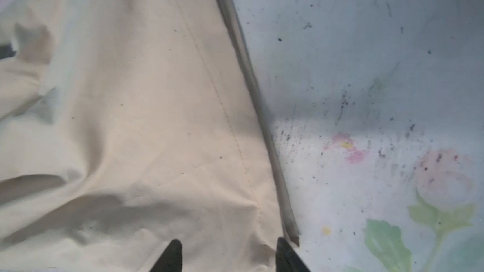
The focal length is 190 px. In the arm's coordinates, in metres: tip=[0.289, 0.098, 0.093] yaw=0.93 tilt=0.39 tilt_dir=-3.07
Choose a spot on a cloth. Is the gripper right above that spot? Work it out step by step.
Cloth: pixel (126, 124)
Spot straight below the gripper: (246, 184)
Offset right in the image ≈ -0.116 m
Offset up in the image ≈ 0.047 m
Image right, in the arm's axes = (cos(yaw), sin(yaw)) = (cos(0.93), sin(0.93)) = (0.598, 0.802)
Image up, in the arm's axes = (-sin(yaw), cos(yaw)) = (-0.802, 0.598)
Move = offset right × image right + offset up × image up = -0.116 × (0.598, 0.802) + 0.047 × (-0.802, 0.598) = (-0.107, -0.065) m
Target = tip + move = (0.289, 0.098) + (-0.107, -0.065) = (0.182, 0.033) m
Distance to move = √((-0.107)² + (-0.065)²) = 0.125 m
Lined up (within 0.02 m)? 0.125 ≥ 0.02, so no
